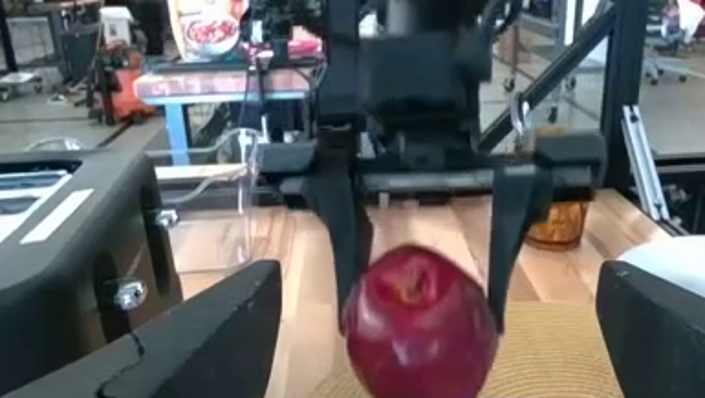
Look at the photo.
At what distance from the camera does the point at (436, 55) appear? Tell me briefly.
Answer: 27.0 cm.
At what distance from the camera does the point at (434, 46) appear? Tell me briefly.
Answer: 26.9 cm.
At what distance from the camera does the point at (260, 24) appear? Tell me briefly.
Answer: 191.6 cm.
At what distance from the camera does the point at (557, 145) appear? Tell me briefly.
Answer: 29.1 cm.
